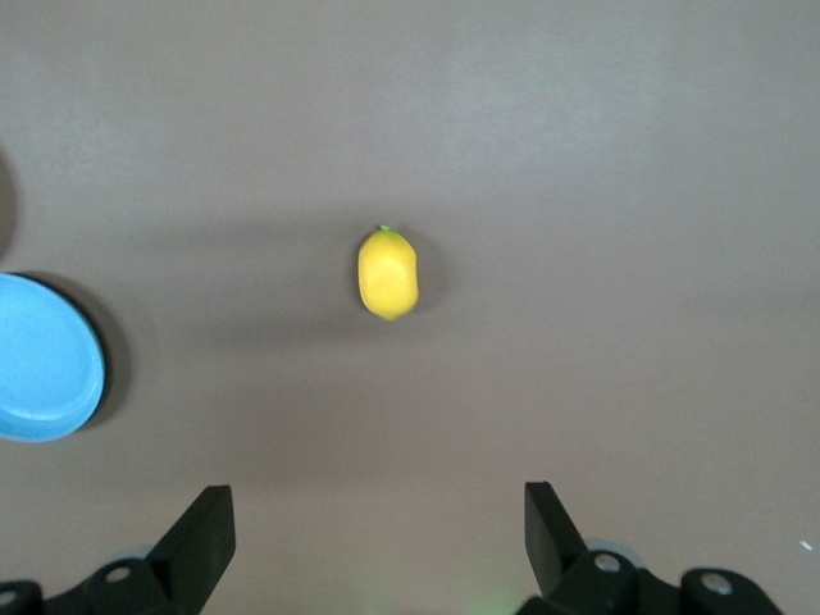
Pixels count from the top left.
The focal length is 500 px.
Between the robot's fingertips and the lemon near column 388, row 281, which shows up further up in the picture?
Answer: the lemon near column 388, row 281
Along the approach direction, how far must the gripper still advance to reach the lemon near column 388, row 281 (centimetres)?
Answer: 31.6 cm
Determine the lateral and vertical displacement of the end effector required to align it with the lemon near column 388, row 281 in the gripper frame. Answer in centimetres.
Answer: left 0.9 cm, up 5.0 cm
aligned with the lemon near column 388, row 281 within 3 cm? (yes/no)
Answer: no
